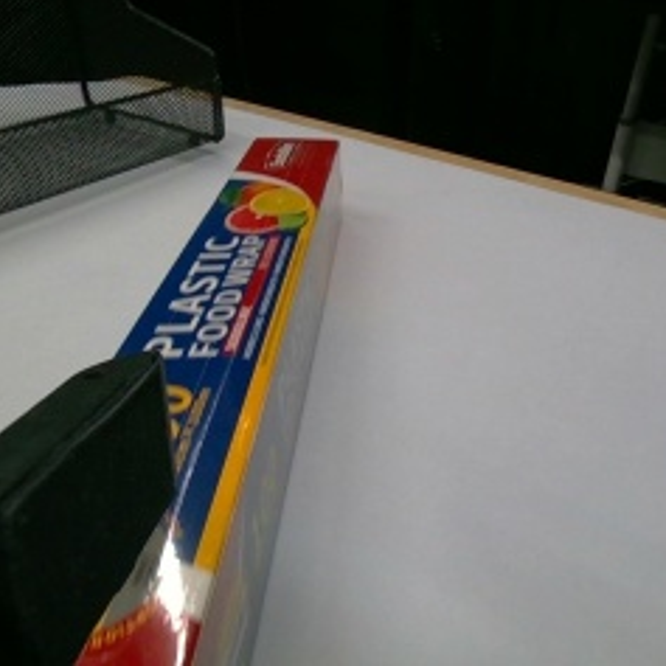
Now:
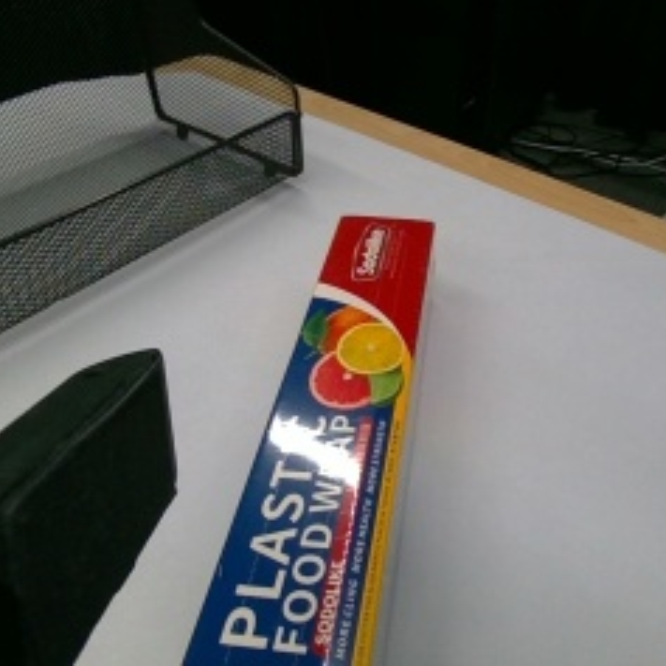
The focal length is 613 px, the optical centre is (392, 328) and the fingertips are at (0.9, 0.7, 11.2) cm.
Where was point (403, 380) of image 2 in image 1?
[307, 219]
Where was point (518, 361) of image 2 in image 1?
[420, 255]
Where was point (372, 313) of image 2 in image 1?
[281, 184]
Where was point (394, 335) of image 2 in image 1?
[301, 195]
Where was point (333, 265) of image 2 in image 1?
[247, 161]
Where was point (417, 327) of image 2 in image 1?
[321, 191]
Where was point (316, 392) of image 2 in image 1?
[230, 225]
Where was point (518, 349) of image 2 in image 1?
[420, 248]
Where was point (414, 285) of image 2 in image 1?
[319, 171]
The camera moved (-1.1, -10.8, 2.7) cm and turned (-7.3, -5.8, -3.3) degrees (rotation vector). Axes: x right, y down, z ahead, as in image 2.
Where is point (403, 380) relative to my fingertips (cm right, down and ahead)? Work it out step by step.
Same point in image 1: (307, 219)
Lens distortion: small
Corrected for the turn = (307, 219) rotated by (7.3, 5.8, 3.3) degrees = (377, 134)
Shift in y = 134 − 380 = -246 px
Pixels from centre = 134 − 328 = -194 px
Depth = (focal length × move down − pixels from centre × move ahead) ÷ shift = (613 × (-10.8) − (-194) × 2.7) ÷ (-246) = (-6620.4 − (-523.8)) ÷ (-246) = -6096.6 ÷ (-246) = 24.8 cm
Right of the camera = (x − centre x) × depth ÷ focal length = (403 − 392) × 24.8 ÷ 613 = 0.4 cm
Down from the camera = (y − centre y) × depth ÷ focal length = (380 − 328) × 24.8 ÷ 613 = 2.1 cm
Offset = (right, down, depth) − fingertips = (0.4, 2.1, 24.8) − (0.9, 0.7, 11.2) = (-0.5, 1.4, 13.6) cm
Between the fingers? no
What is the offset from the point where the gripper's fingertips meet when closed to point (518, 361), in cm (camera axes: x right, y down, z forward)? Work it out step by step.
Same point in image 1: (420, 255)
Lens distortion: small
Corrected for the turn = (420, 255) rotated by (7.3, 5.8, 3.3) degrees = (491, 177)
Shift in y = 177 − 361 = -184 px
Pixels from centre = 177 − 328 = -151 px
Depth = (focal length × move down − pixels from centre × move ahead) ÷ shift = (613 × (-10.8) − (-151) × 2.7) ÷ (-184) = (-6620.4 − (-407.7)) ÷ (-184) = -6212.7 ÷ (-184) = 33.8 cm
Right of the camera = (x − centre x) × depth ÷ focal length = (518 − 392) × 33.8 ÷ 613 = 6.9 cm
Down from the camera = (y − centre y) × depth ÷ focal length = (361 − 328) × 33.8 ÷ 613 = 1.8 cm
Offset = (right, down, depth) − fingertips = (6.9, 1.8, 33.8) − (0.9, 0.7, 11.2) = (6.0, 1.1, 22.6) cm
Between the fingers? no
